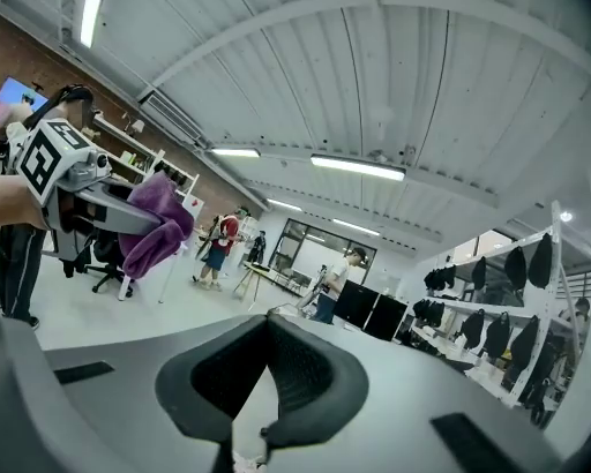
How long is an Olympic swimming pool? 50 metres
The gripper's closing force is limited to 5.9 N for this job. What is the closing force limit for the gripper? The closing force limit is 5.9 N.
Roughly how far is the point @ 166,241 from pixel 417,188 in the actual scene, in m? 3.16
Is distance camera to pixel 223,278 smaller than 7 m? Yes
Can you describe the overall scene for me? This is a tilted, wide-angle view of a bright indoor workspace with a white ribbed ceiling and strip lights. A few people are standing in the room, and there are dark monitors and white shelves holding black items on the right. Dark gripper jaws fill the bottom of the view, and another device with a black and white marker is holding something purple on the left.
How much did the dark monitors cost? I can't tell what the monitors cost from a photo.
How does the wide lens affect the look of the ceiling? The lens distorts the view, so the ceiling looks tilted and its beams look curved.
